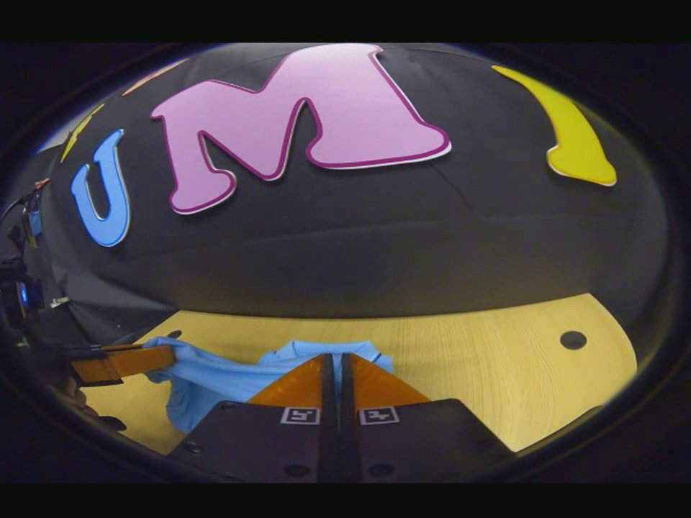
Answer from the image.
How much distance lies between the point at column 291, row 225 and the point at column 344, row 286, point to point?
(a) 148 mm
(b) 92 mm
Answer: a
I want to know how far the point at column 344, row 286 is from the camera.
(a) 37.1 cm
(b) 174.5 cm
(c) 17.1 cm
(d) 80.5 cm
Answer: a
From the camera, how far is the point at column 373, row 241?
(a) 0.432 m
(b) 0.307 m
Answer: b
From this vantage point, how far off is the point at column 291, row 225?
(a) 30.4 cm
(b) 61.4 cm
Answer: a
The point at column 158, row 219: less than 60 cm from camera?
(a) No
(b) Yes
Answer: b
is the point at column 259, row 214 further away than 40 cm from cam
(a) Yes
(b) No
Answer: b
